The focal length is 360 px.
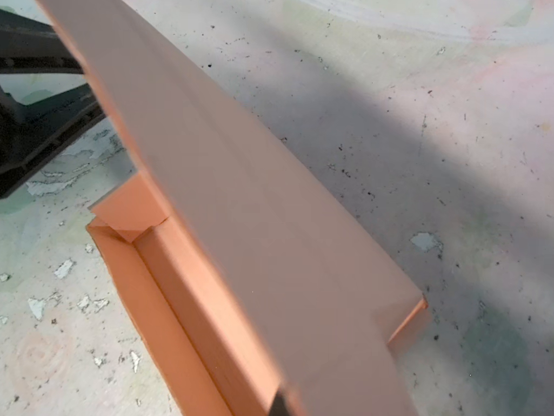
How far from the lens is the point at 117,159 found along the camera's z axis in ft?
0.910

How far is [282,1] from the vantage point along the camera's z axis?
30.6cm

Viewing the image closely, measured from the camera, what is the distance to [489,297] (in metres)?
0.187

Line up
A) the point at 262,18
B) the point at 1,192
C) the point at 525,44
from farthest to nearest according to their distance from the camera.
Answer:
the point at 262,18 → the point at 525,44 → the point at 1,192

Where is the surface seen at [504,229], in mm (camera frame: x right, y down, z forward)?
(130, 11, 197)

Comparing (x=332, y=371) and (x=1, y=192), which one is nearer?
(x=332, y=371)

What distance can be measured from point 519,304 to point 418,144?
10.3 centimetres

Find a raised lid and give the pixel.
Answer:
[222,189]

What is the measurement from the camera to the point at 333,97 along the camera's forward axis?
0.843ft

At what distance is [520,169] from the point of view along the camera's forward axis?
0.208m

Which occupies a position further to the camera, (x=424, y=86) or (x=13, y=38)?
(x=424, y=86)

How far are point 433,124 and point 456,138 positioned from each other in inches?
0.69

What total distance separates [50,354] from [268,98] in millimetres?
202

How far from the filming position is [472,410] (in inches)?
6.79

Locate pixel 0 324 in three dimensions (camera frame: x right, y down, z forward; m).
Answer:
(-0.167, 0.066, 0.248)

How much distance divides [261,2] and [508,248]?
26.3 centimetres

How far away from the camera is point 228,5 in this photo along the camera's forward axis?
12.51 inches

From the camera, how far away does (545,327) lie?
0.580ft
